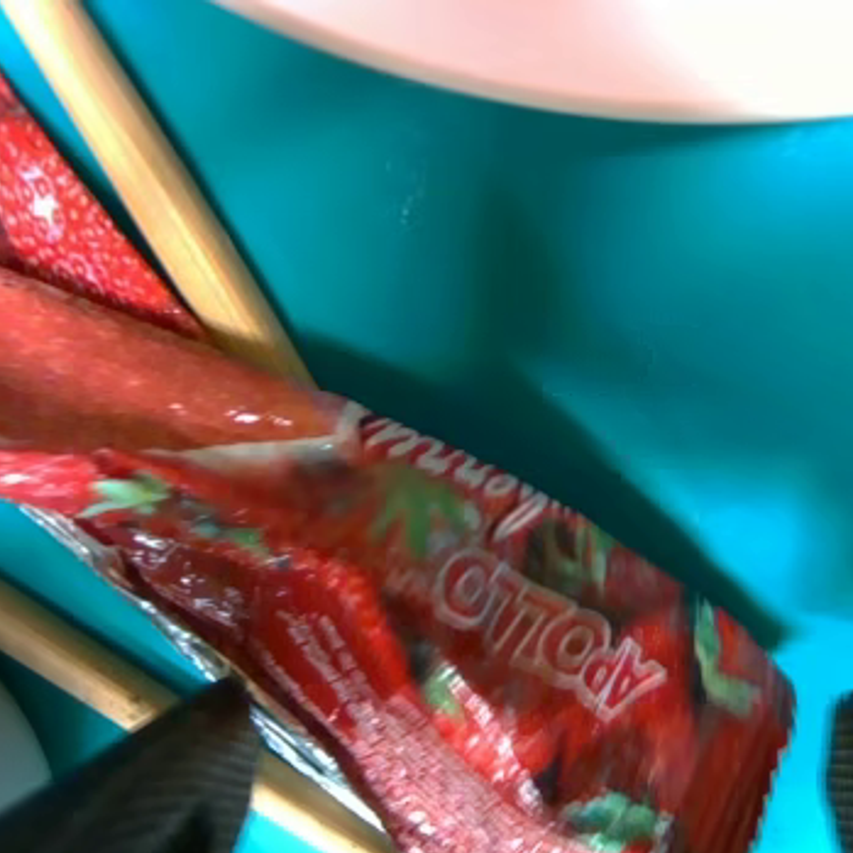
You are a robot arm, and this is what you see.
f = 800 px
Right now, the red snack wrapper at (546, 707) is 11 millimetres from the gripper tips.
